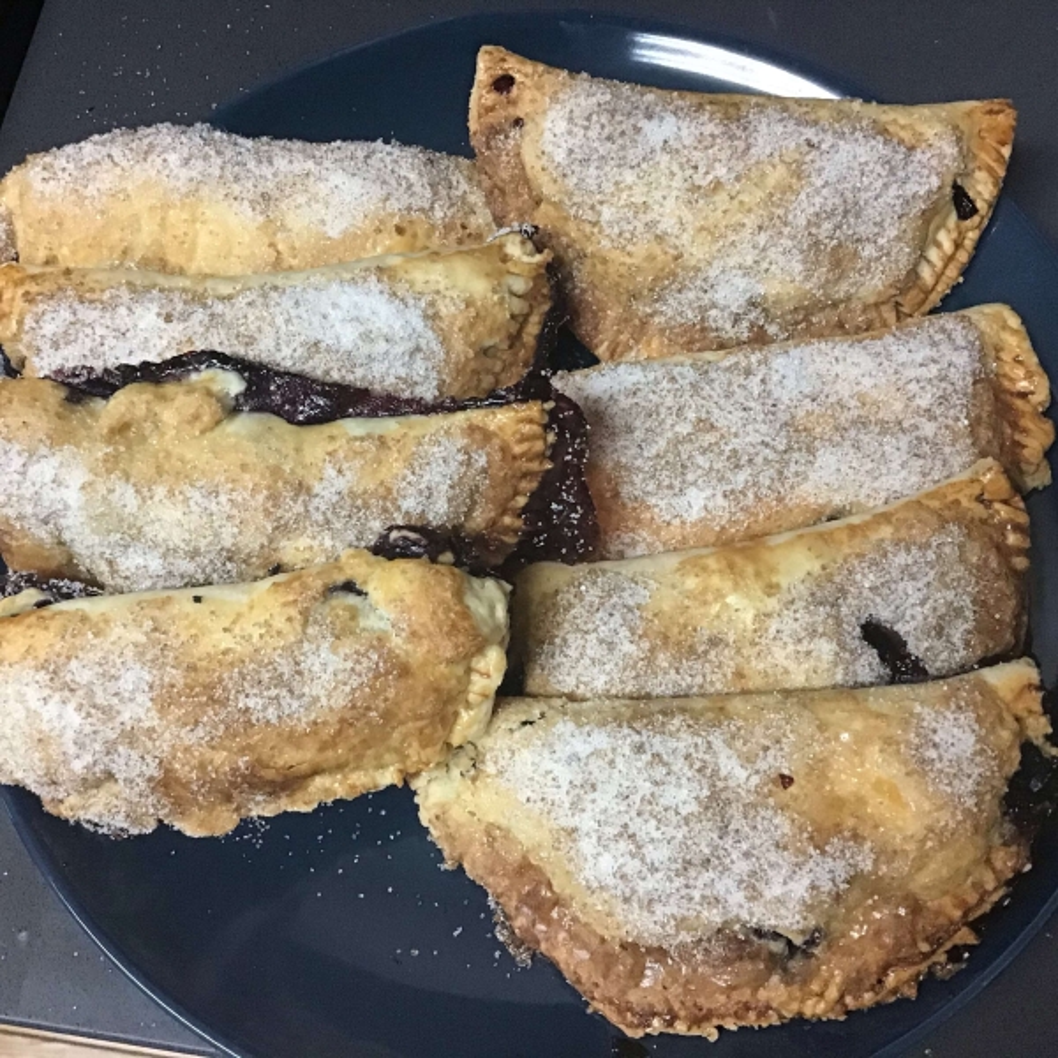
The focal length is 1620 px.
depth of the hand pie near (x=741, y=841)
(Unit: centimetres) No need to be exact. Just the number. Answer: 37
